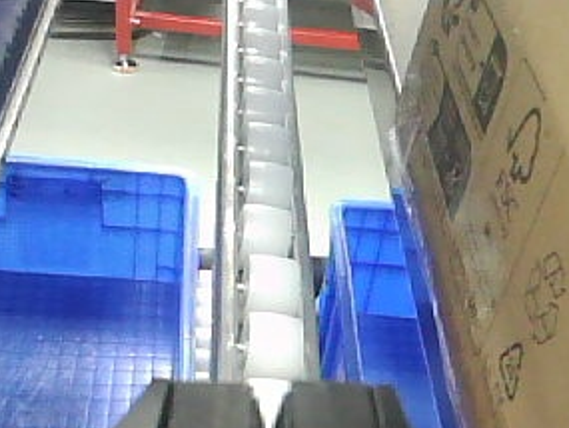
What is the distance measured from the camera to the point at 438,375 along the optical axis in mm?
378

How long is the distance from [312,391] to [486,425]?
226 millimetres

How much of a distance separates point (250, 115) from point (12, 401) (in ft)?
1.81

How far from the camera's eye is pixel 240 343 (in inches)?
13.73

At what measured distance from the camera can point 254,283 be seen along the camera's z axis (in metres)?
0.37

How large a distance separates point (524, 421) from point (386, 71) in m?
0.28

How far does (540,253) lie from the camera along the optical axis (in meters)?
0.28

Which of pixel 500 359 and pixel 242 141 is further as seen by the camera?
pixel 242 141

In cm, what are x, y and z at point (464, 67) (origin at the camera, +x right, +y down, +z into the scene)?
(6.7, -5.5, 37.4)

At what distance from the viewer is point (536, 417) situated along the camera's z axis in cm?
27.3

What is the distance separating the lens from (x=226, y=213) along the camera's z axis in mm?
429

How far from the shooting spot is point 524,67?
305mm

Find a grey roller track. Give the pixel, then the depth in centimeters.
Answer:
(262,105), 51.6 centimeters

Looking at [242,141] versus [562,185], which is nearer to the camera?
[562,185]

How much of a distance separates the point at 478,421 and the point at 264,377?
0.239ft

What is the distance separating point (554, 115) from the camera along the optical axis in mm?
277

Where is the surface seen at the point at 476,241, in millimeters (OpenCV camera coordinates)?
(67, 10, 348)

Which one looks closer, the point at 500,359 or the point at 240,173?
the point at 500,359
